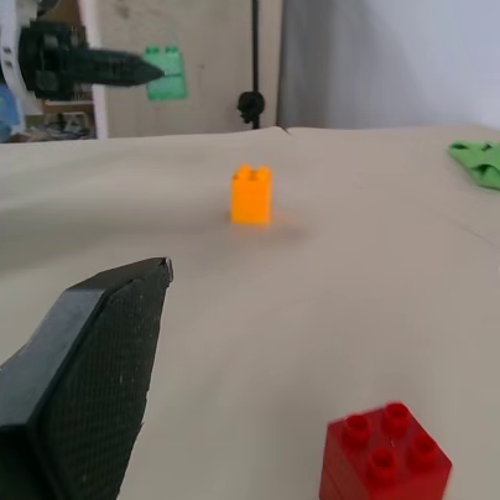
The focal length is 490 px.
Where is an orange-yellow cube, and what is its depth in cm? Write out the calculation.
Position in the image: (250, 181)
Endpoints: (250, 224), (252, 168)
Apparent span = √((252 - 250)² + (224 - 168)²) = 56 px
True span ≈ 4.9 cm
Distance from the camera = focal length × true span / apparent span = 490 × 4.9 / 56 = 42.9 cm
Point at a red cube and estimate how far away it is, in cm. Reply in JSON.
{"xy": [385, 477], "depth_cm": 15.1}
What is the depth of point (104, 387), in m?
0.07
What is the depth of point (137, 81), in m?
0.36
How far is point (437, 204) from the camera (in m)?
0.51
